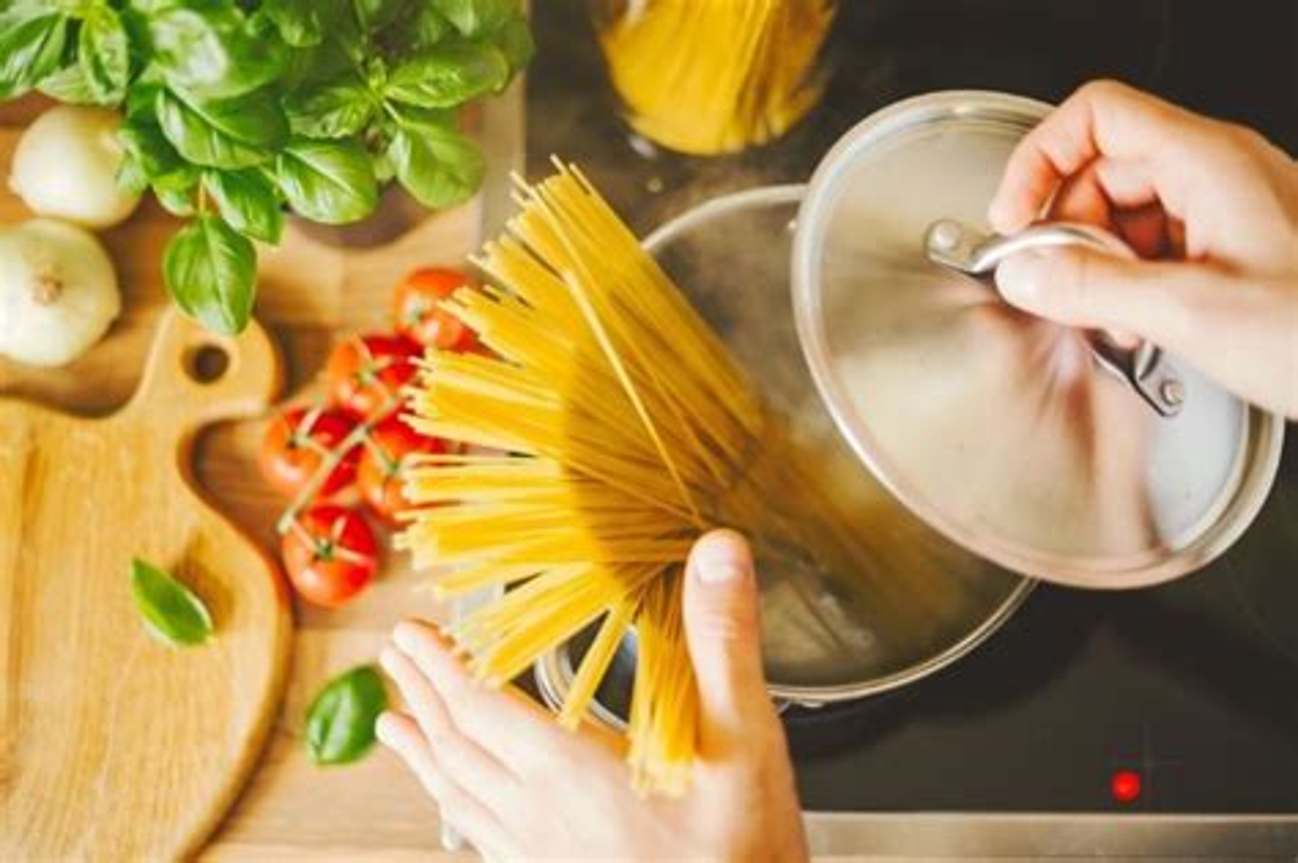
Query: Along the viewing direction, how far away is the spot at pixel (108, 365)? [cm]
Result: 91.6
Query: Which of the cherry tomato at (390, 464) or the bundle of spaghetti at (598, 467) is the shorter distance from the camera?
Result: bundle of spaghetti
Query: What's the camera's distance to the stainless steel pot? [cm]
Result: 78.7
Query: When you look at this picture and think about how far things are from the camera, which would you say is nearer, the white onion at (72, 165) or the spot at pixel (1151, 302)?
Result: spot at pixel (1151, 302)
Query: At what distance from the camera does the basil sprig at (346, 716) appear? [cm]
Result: 86.0
